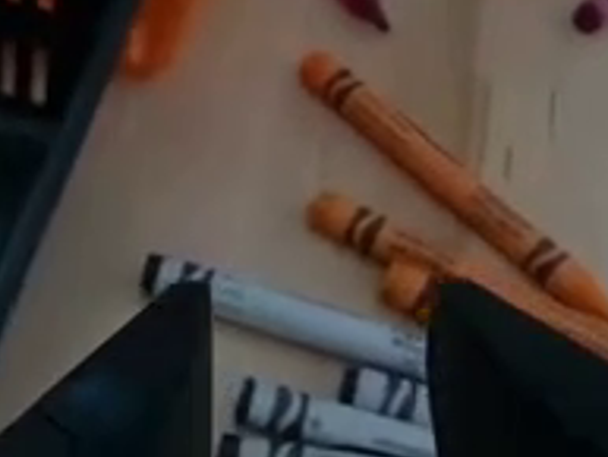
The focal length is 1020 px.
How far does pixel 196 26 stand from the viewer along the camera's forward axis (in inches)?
9.94

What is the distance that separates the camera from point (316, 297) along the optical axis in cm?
21.6

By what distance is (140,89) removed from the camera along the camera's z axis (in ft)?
0.778

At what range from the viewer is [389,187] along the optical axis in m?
0.237

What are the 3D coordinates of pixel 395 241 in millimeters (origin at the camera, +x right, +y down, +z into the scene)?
(19, 2, 219)

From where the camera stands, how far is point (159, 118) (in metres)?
0.234

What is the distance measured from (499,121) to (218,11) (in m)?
0.075

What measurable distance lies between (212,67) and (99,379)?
0.173 metres

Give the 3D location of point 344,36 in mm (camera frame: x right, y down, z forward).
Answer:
(10, -49, 261)

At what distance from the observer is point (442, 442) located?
0.102 meters

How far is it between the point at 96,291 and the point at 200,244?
0.97 inches

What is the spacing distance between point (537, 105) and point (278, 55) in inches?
2.60

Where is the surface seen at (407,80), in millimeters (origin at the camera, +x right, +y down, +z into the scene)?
(25, -37, 256)

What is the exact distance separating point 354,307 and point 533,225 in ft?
0.164

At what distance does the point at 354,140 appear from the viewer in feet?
0.795

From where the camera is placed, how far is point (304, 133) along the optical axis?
240 millimetres

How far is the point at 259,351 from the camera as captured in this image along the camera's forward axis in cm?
20.6
